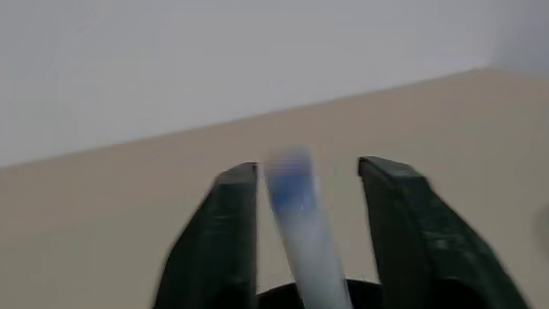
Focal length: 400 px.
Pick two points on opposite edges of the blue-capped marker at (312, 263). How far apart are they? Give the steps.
Real span: about 1.5 cm
Edge pixels: (291, 270), (336, 256)
Span in pixels = sqrt((336 - 291)^2 + (270 - 256)^2) = 47 px
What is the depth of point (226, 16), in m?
0.596
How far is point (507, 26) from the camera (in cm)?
91.2
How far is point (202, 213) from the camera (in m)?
0.083
